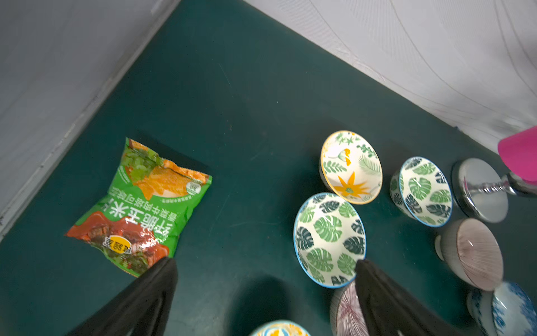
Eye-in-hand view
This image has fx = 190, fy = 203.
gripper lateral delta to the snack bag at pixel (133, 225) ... 6.4 in to the left
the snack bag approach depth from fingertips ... 4.3 in
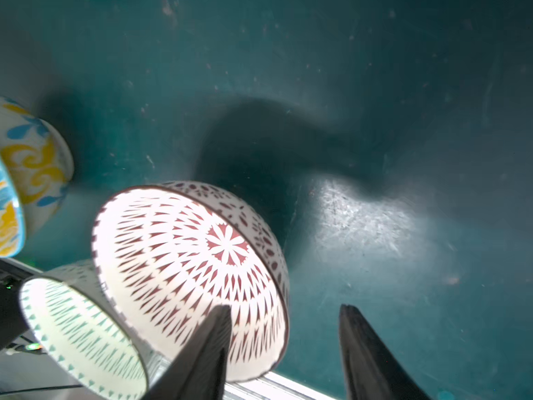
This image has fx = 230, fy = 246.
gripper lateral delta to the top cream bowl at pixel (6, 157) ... 6.2 in to the left
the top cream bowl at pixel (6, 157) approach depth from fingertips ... 2.5 in
